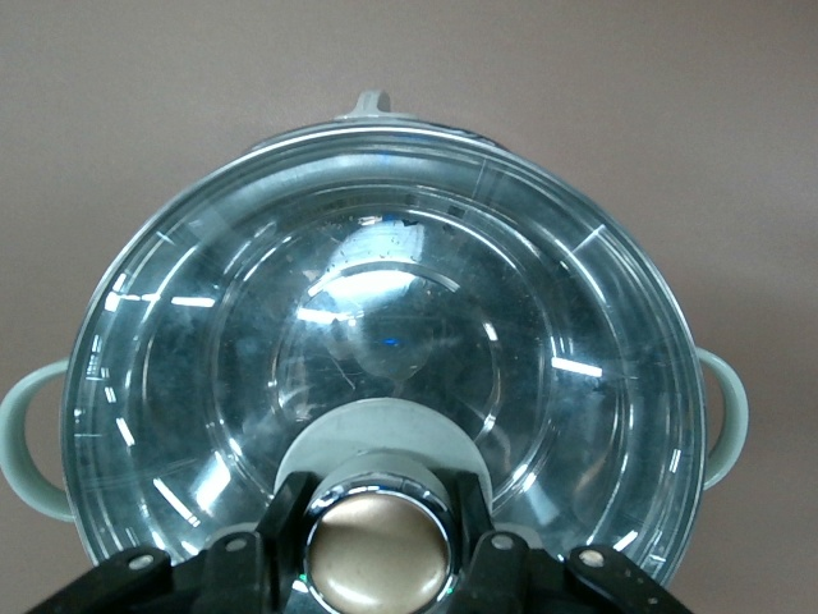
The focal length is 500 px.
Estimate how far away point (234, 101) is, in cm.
29.0
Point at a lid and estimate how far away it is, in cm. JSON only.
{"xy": [367, 259], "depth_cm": 20.0}
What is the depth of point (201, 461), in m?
0.212
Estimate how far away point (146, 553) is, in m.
0.109
